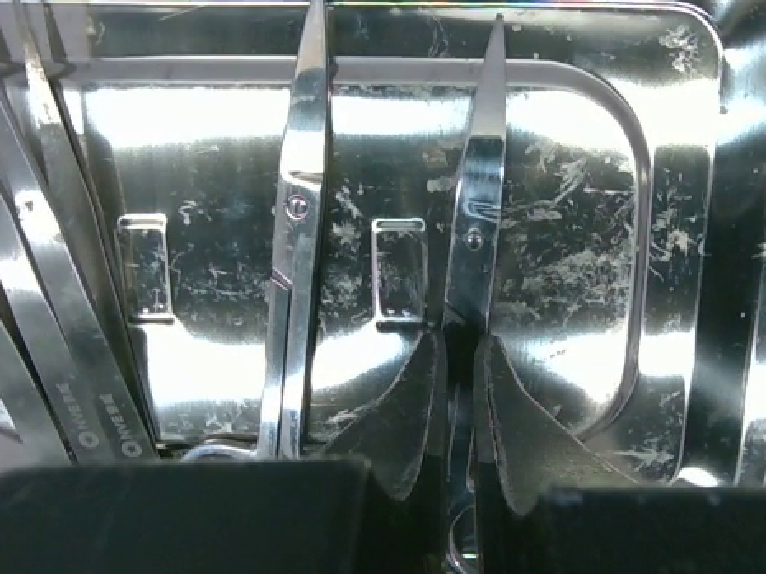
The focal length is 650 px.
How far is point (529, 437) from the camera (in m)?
0.087
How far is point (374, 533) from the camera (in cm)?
4.3
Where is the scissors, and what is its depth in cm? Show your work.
Position in the image: (481, 169)
Edges: (446, 297), (492, 300)
Apparent size = √((492 − 446)² + (300 − 297)²) = 46 px
Actual size ≈ 1.1 cm
Depth = focal length × actual size ÷ apparent size = 650 × 1.1 ÷ 46 = 15.5 cm
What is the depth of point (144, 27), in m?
0.139
